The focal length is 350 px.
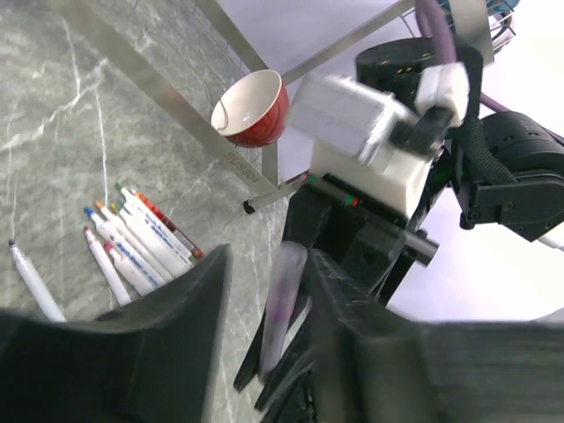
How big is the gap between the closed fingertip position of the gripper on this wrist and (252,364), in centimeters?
8.0

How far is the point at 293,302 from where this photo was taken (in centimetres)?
18.7

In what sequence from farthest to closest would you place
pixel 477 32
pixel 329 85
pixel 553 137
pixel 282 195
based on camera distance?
pixel 282 195 > pixel 477 32 > pixel 553 137 > pixel 329 85

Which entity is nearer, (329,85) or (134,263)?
(329,85)

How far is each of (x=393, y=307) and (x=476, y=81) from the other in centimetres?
60.2

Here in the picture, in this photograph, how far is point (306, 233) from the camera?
176 mm

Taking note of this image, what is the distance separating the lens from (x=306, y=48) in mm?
698

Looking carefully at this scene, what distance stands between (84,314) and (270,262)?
12.02 inches

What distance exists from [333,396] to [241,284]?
1.288 ft

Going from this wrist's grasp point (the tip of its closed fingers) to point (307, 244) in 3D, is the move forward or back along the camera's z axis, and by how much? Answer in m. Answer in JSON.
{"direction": "forward", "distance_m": 0.028}

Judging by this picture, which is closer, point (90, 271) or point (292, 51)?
point (90, 271)

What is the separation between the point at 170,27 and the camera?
54.6 cm

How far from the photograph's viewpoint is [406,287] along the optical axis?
700mm

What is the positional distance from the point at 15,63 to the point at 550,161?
0.416 meters

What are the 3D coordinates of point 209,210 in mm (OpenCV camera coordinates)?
(-95, -5, 457)

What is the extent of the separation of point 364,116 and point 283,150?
63.5 cm

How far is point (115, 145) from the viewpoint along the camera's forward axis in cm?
35.8

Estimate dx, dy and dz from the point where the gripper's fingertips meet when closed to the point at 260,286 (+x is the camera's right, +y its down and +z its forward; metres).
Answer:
(-0.023, 0.086, 0.342)

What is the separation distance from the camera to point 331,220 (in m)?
0.180

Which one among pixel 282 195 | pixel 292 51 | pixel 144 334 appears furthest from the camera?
pixel 292 51

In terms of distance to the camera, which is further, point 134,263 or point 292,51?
point 292,51

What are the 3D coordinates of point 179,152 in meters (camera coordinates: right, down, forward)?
(-0.132, -0.079, 0.447)

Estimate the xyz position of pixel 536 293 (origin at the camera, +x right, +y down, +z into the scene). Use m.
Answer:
(0.458, 0.142, 0.612)

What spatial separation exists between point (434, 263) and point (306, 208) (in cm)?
58.7

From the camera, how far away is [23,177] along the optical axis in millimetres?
268

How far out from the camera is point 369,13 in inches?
25.31

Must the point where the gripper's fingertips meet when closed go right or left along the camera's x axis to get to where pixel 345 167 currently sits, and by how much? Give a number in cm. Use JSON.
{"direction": "right", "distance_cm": 3.8}
